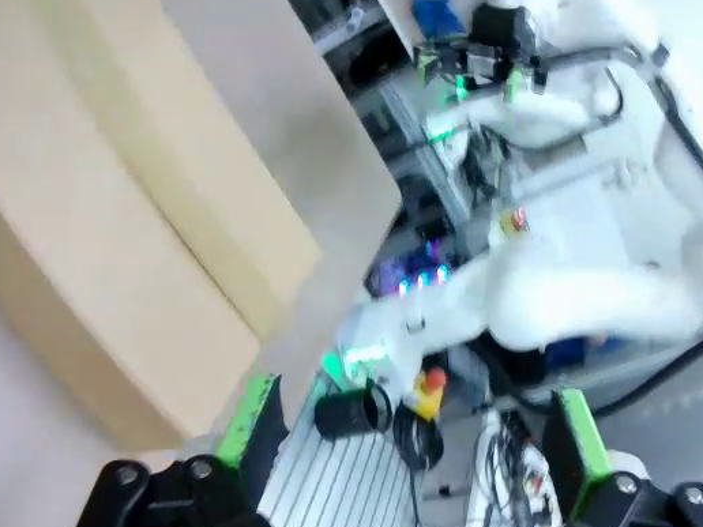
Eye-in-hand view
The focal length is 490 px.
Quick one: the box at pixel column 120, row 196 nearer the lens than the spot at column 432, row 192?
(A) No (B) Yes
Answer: B
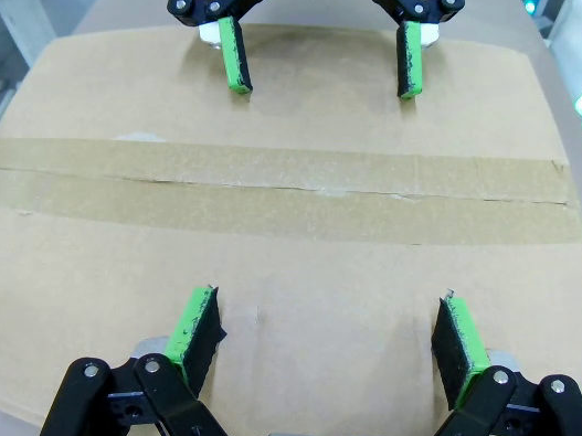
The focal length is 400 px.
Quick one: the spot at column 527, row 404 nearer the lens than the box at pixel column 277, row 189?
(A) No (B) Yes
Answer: B
